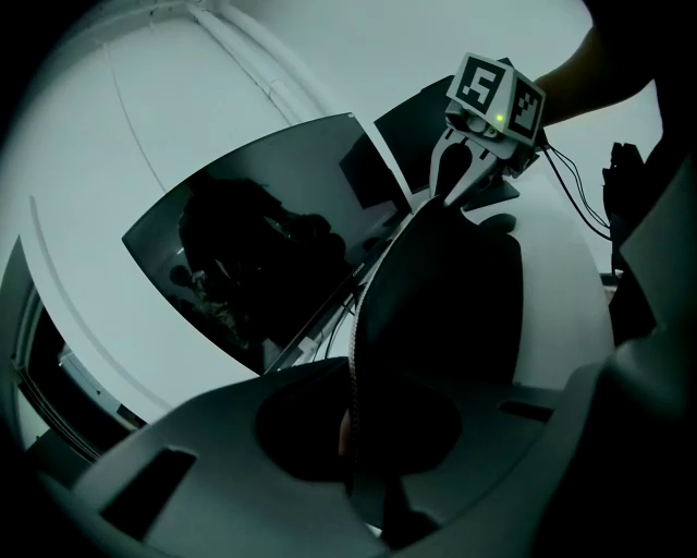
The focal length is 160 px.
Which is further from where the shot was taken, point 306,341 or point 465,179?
point 306,341

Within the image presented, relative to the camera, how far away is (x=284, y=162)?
0.920ft

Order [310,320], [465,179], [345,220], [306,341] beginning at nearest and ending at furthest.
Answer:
1. [465,179]
2. [310,320]
3. [345,220]
4. [306,341]

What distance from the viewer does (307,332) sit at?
1.065ft

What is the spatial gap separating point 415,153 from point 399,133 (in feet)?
0.32

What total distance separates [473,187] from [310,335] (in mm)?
465

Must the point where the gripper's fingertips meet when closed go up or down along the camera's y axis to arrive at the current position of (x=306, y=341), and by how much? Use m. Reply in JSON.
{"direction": "down", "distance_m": 0.120}

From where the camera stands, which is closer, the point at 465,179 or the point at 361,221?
the point at 465,179

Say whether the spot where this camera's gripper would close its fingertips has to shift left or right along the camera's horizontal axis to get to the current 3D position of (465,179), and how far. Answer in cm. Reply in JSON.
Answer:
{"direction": "right", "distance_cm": 13.0}

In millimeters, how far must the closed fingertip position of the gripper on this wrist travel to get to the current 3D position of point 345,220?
322

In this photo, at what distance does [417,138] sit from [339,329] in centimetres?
70.0

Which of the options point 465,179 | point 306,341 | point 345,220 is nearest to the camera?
point 465,179

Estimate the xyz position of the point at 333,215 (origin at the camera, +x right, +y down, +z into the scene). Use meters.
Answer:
(-0.037, -0.143, 0.352)

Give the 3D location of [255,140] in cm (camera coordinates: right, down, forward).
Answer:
(-18.9, -27.6, 24.0)

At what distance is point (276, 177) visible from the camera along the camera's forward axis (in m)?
0.27

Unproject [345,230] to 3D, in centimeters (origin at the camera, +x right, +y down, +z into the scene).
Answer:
(-1.1, -11.3, 37.2)

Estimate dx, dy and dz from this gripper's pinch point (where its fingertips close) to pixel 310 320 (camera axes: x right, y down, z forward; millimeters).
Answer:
(-90, 34, 218)

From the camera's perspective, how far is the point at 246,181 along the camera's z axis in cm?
24.3

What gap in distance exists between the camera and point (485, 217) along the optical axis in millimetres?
429

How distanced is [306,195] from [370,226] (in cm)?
18.1

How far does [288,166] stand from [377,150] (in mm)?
307

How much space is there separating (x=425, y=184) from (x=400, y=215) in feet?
0.73

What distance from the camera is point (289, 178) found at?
0.948 ft

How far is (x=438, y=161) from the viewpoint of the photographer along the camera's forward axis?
0.18 metres

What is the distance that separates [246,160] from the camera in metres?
0.24

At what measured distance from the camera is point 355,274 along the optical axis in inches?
15.33
